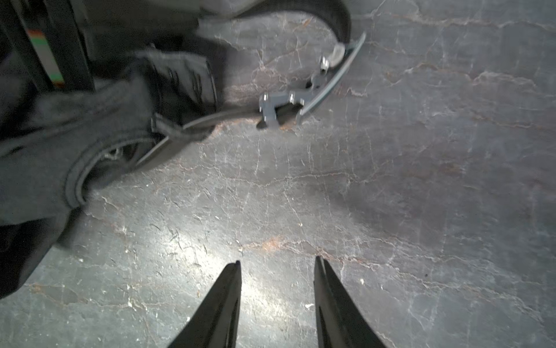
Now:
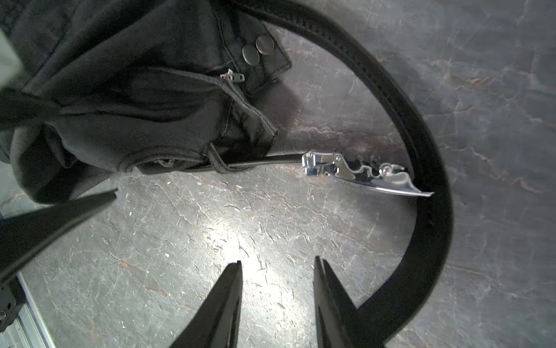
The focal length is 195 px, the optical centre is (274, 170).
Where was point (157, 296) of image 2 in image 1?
[77, 307]
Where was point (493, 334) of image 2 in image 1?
[360, 218]
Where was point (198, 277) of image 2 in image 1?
[116, 269]
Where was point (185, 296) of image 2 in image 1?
[106, 294]
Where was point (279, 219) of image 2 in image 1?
[180, 184]
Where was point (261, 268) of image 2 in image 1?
[174, 236]
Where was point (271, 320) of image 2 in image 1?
[191, 282]
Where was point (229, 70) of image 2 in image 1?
moved
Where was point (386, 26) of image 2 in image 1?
out of view
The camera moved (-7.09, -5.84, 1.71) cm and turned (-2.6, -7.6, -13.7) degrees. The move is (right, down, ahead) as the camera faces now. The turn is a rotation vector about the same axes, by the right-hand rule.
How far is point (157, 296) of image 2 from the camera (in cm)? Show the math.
In image 1: (77, 307)
Lens distortion: small, but non-square pixels can throw off triangulation
Depth ≈ 22.3 cm
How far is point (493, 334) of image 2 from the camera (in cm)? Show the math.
In image 1: (360, 218)
Lens distortion: small, but non-square pixels can throw off triangulation
Depth ≈ 13.5 cm
